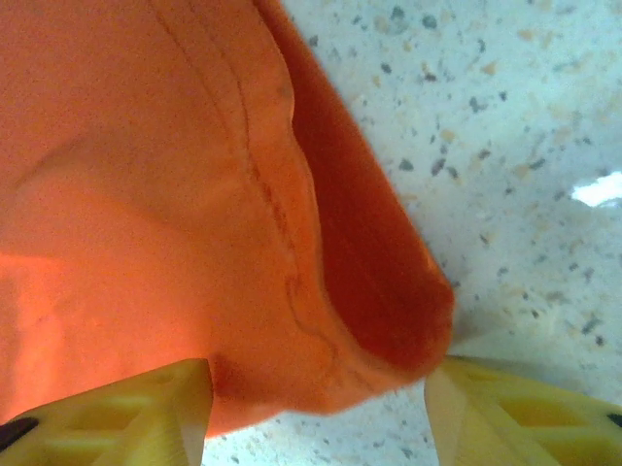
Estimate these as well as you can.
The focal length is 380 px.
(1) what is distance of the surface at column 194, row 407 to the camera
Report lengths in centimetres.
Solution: 8.3 cm.
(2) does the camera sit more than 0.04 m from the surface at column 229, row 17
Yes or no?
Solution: Yes.
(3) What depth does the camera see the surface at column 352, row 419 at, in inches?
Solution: 4.3 in.
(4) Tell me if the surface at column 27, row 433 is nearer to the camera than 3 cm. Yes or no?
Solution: No.
